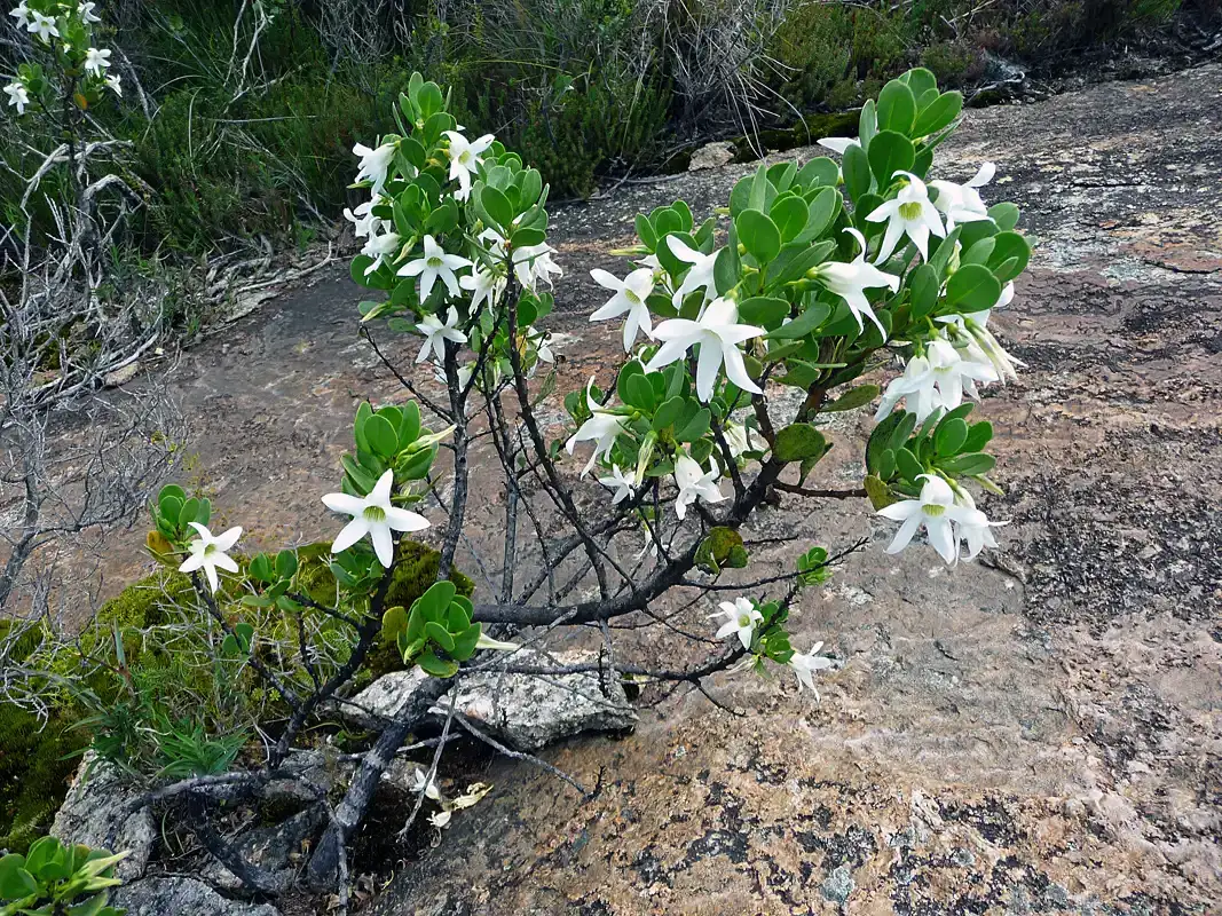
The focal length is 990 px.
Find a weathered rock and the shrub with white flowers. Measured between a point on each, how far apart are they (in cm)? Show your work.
Weathered rock: at (518, 701), depth ~ 81.1 cm
Shrub with white flowers: at (638, 421), depth ~ 58.8 cm
Difference in the image plane ~ 23.9 cm
Depth difference = 81.1 - 58.8 = 22.3 cm
Total distance = sqrt(difference in the image plane**2 + depth difference**2) = sqrt(23.9**2 + 22.3**2) = 32.7 cm
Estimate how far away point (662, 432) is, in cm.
58.7
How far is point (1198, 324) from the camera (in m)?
1.091
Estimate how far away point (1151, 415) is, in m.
0.984
